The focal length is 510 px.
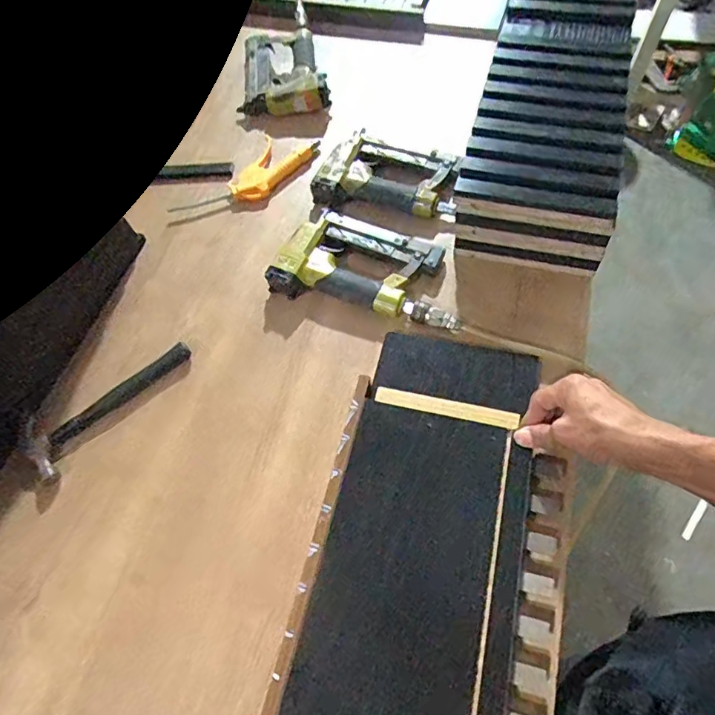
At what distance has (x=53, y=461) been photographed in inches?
22.33

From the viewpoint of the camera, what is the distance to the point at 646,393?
5.278ft

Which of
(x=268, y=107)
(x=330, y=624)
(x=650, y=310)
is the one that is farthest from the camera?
(x=650, y=310)

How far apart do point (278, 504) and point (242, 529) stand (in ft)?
0.14

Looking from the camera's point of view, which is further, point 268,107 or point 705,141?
point 705,141

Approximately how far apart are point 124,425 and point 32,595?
188 millimetres

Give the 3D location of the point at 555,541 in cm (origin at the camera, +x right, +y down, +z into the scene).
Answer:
(18.8, 17.5, 48.6)

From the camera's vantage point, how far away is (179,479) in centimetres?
56.3

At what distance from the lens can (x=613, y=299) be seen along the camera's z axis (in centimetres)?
174.2

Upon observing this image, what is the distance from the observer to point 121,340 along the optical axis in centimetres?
65.2

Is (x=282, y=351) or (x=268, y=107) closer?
(x=282, y=351)

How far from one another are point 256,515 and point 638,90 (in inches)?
89.21

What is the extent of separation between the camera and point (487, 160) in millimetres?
612

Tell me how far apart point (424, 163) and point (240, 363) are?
388 mm

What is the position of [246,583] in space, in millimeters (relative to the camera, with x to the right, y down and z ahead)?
(-110, 223, 506)

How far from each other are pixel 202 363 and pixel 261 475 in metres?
0.16

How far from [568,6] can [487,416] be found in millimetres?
634

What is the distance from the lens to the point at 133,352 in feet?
2.09

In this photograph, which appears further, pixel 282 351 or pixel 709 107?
pixel 709 107

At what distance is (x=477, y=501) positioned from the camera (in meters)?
0.51

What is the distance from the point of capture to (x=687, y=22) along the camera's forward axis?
215.8 centimetres

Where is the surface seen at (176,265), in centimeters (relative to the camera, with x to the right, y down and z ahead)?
(-25.0, -12.7, 70.7)

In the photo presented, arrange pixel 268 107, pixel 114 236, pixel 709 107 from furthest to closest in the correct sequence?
pixel 709 107, pixel 268 107, pixel 114 236
